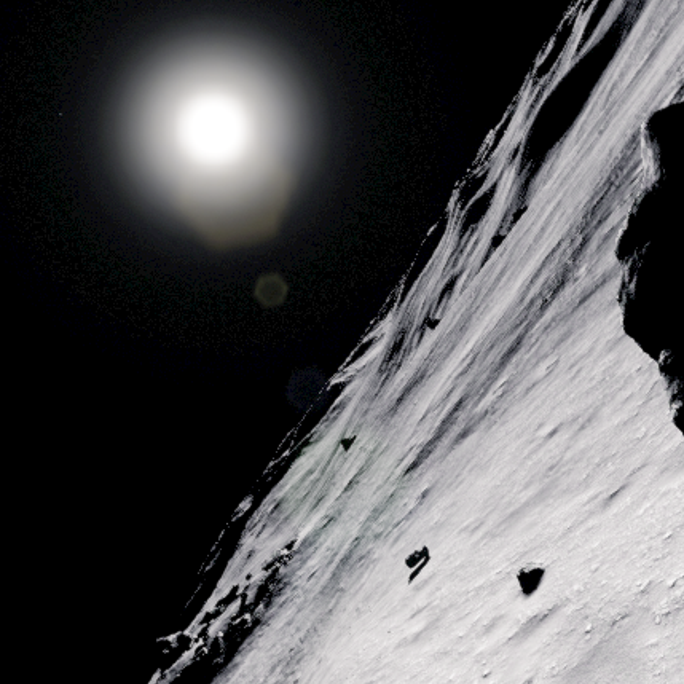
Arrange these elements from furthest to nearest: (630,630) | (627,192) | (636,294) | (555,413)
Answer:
(627,192), (555,413), (636,294), (630,630)

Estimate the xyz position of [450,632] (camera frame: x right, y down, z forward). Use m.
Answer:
(1.31, 3.62, 6.62)

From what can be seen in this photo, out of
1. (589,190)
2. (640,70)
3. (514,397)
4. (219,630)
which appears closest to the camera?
(514,397)

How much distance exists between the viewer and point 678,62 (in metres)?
22.4

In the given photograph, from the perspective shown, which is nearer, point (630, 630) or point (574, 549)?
point (630, 630)

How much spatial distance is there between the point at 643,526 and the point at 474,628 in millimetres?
2290

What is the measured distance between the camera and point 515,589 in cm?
614

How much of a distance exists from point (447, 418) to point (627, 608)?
64.6 ft

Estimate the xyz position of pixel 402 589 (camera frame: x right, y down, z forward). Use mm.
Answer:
(1200, 5130, 10884)

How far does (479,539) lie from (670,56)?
84.7ft

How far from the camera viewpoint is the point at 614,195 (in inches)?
770

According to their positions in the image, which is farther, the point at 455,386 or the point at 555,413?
the point at 455,386

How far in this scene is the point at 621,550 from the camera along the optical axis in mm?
4857

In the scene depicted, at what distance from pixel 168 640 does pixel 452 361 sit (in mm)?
37700

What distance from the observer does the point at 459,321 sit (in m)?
40.3

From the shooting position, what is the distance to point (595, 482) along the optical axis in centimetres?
739

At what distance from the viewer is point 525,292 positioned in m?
24.4

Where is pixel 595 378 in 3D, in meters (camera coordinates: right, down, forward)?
(4.81, 0.70, 10.44)

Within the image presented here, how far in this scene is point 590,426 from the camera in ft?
29.4

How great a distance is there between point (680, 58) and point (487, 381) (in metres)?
15.8

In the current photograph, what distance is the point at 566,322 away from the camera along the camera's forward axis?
15.7m

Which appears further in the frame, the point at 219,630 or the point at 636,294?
the point at 219,630

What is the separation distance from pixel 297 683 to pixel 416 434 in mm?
13761
